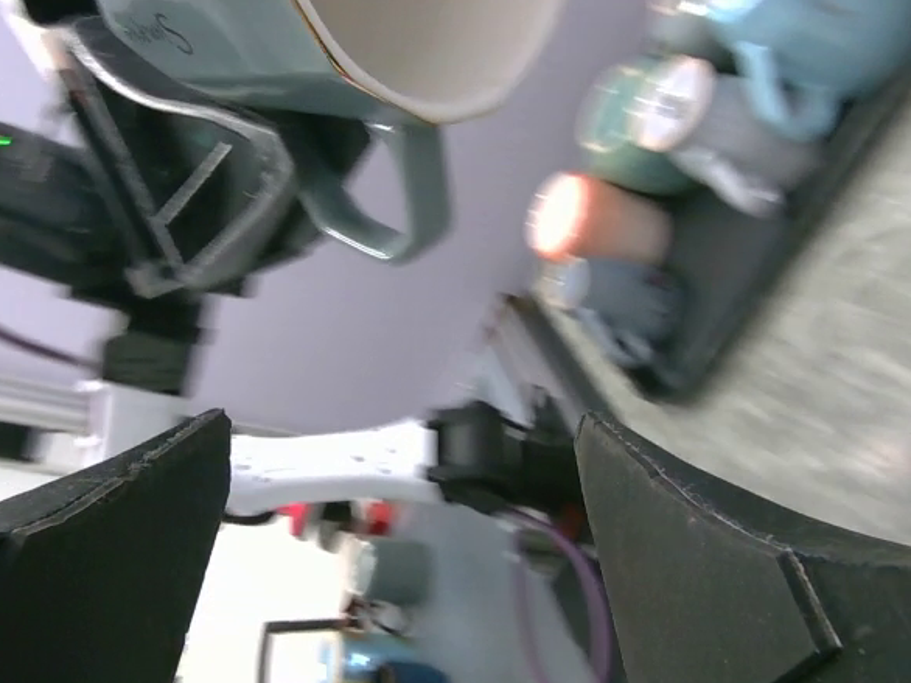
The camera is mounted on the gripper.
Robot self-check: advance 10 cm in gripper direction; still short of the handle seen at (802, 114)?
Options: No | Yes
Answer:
Yes
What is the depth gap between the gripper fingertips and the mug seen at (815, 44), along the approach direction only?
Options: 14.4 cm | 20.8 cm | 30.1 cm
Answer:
30.1 cm
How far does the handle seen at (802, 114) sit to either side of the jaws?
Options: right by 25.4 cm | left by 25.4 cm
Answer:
right by 25.4 cm
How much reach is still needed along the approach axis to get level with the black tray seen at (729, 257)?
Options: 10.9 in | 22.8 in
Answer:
10.9 in
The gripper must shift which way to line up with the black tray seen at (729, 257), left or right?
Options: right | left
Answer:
right
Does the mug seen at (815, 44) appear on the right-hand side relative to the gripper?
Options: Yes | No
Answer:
Yes
